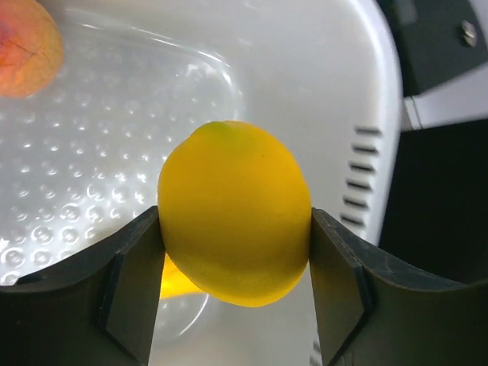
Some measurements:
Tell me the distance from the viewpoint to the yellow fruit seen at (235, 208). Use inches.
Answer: That's 4.7 in.
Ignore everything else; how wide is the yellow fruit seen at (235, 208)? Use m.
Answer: Just about 0.056 m.
